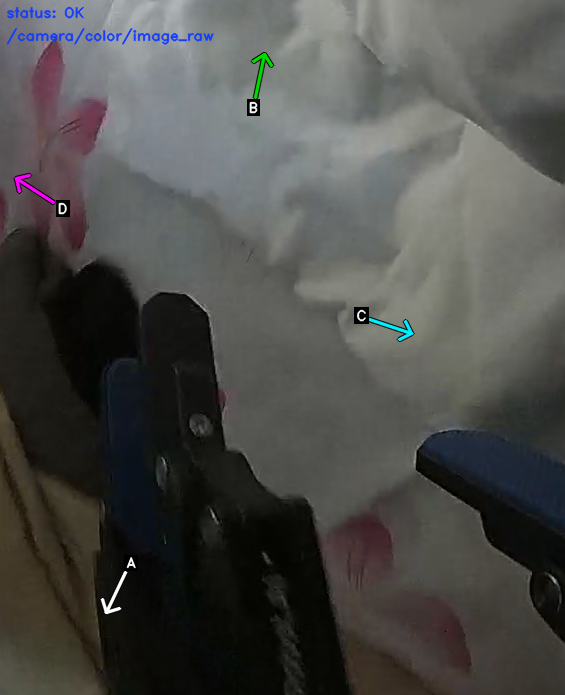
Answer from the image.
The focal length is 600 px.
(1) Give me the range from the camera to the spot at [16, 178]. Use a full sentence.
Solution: The photo places the spot at [16, 178] at a depth of 318 mm.
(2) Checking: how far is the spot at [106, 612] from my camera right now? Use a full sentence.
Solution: In camera coordinates, the spot at [106, 612] has a depth of 114 mm.
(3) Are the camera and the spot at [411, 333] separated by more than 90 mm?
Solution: yep
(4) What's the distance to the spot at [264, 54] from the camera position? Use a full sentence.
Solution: Along the camera's viewing axis, the spot at [264, 54] is 186 mm out.
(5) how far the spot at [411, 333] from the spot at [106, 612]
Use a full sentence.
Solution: Going straight from the spot at [411, 333] to the spot at [106, 612] covers 118 mm.
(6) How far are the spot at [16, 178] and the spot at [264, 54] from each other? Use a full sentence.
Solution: The distance separating the spot at [16, 178] and the spot at [264, 54] is roughly 200 mm.
